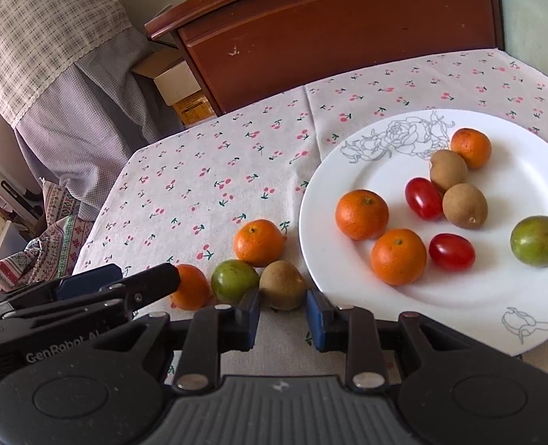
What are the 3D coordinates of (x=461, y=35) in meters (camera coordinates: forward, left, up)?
(0.284, -0.248, 0.251)

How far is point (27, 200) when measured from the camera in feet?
1.962

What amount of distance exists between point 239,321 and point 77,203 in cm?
57.9

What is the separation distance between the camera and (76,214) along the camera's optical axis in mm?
507

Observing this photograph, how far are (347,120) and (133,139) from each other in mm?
442

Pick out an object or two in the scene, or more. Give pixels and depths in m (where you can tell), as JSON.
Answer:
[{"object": "green fruit", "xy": [234, 280], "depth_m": 0.165}, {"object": "white plate", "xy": [532, 307]}, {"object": "brown kiwi-like fruit", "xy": [283, 285], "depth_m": 0.146}]

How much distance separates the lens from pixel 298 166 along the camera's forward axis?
244mm

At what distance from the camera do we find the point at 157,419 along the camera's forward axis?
44 mm

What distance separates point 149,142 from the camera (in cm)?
54.6

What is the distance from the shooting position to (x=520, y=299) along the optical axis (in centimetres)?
10.8

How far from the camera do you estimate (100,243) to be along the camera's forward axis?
30.5 cm

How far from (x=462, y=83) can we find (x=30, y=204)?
0.932 metres

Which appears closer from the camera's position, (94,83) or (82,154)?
(94,83)

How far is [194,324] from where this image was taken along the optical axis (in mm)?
84

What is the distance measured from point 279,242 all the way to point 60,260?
465 millimetres

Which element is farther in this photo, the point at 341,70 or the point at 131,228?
the point at 341,70

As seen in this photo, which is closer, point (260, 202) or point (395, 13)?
point (260, 202)

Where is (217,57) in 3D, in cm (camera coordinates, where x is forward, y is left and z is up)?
(36.0, 7.8, 22.5)
